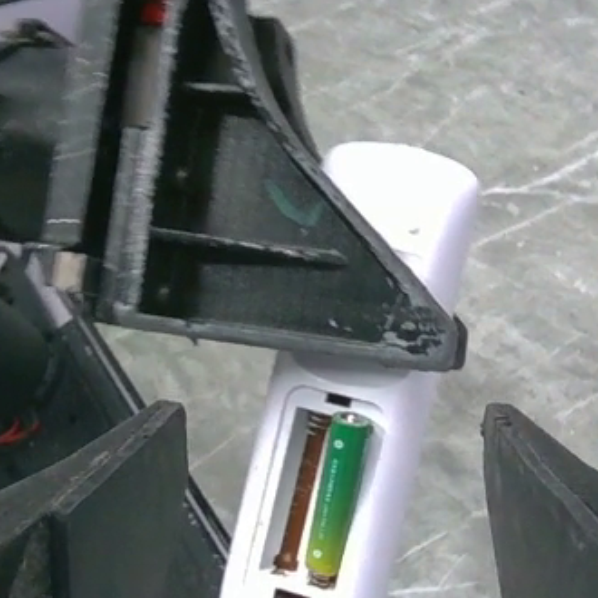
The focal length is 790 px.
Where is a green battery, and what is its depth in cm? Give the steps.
Pixel: (343, 466)
Edges: (316, 584), (354, 414)
Span in pixels = sqrt((354 - 316)^2 + (584 - 414)^2) = 174 px
Physical span ≈ 4.7 cm
Distance from the camera = focal length * physical span / span in pixels = 790 * 4.7 / 174 = 21.3 cm
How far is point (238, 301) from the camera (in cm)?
20.1
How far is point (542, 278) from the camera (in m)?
0.395
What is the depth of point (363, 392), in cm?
20.6
